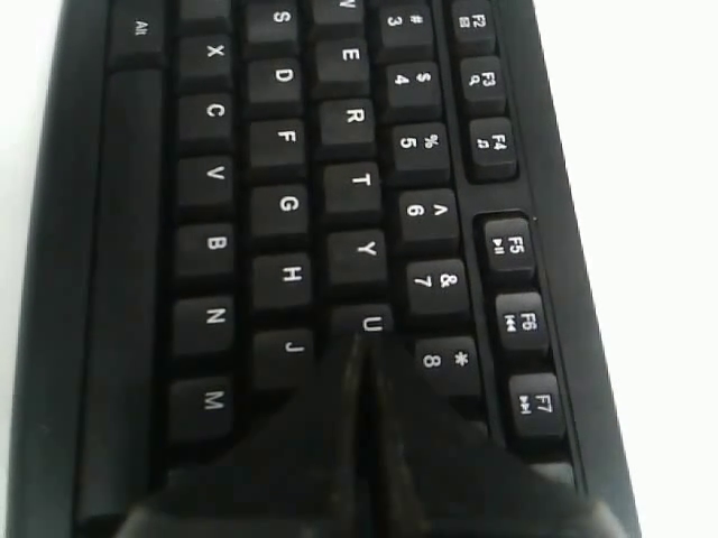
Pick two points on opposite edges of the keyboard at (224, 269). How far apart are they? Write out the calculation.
Actual size ≈ 14.0 cm
Endpoints: (28, 269), (585, 269)
Size in the image = 585 − 28 = 557 px
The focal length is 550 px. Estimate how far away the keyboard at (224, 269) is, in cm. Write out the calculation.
Distance from the camera = focal length × actual size ÷ size in the image = 550 × 14.0 ÷ 557 = 13.8 cm
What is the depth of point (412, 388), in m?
0.090
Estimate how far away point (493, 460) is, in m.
0.068
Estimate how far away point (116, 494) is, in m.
0.119
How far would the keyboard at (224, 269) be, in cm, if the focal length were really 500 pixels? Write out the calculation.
Distance from the camera = focal length × actual size ÷ size in the image = 500 × 14.0 ÷ 557 = 12.6 cm
